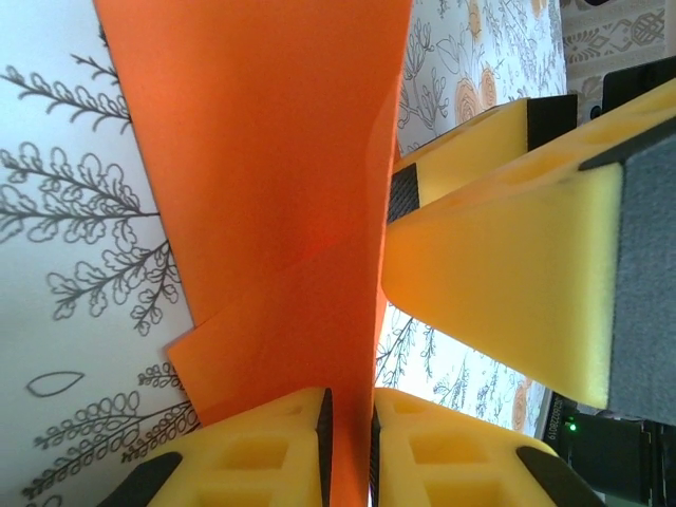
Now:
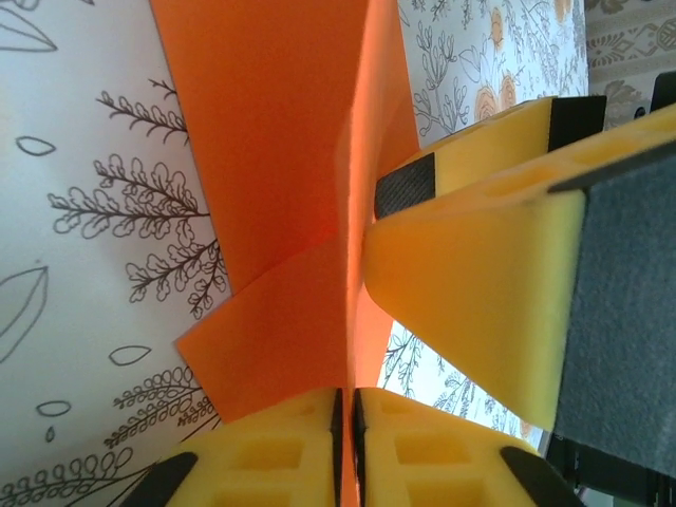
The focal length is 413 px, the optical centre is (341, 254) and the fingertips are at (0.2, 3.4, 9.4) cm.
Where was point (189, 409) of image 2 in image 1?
[136, 441]
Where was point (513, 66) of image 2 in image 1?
[493, 58]
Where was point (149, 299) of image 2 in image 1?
[79, 315]
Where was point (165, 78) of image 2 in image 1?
[95, 55]
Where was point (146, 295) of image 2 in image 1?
[75, 310]
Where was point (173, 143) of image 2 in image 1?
[106, 131]
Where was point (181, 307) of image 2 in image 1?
[121, 323]
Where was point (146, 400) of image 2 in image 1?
[78, 436]
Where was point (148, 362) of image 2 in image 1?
[80, 391]
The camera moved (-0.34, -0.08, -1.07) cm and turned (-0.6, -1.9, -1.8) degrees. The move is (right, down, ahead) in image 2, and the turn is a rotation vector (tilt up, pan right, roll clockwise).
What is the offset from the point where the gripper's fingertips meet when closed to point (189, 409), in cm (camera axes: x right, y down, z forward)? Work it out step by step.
Same point in image 1: (136, 441)
Lens distortion: small
Without the rotation = (136, 441) rotated by (0.6, 1.9, 1.8) degrees = (148, 427)
Shift in x = 148 - 189 = -41 px
Pixels from centre = 148 - 341 = -193 px
Depth = (focal length * move right - pixels from centre * move ahead) / shift = (413 * (-0.34) - (-193) * (-1.07)) / (-41) = (-140.42 - 206.51) / (-41) = -346.93 / (-41) = 8.5 cm
Right of the camera = (x - centre x) * depth / focal length = (189 - 341) * 8.5 / 413 = -3.1 cm
Down from the camera = (y - centre y) * depth / focal length = (409 - 254) * 8.5 / 413 = 3.2 cm
Offset = (right, down, depth) - fingertips = (-3.1, 3.2, 8.5) - (0.2, 3.4, 9.4) = (-3.3, -0.2, -0.9) cm
Is that point where the fingertips would close? maybe
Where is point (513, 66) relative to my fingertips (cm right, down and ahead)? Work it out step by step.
Same point in image 1: (493, 58)
Lens distortion: small, but the shift is too small to rely on once the turn is undone
Estimated depth ≈ 24.5 cm
Right of the camera ≈ 10.3 cm
Down from the camera ≈ -11.3 cm
Offset = (right, down, depth) - fingertips = (10.3, -11.3, 24.5) - (0.2, 3.4, 9.4) = (10.1, -14.7, 15.1) cm
Is that point where the fingertips would close? no
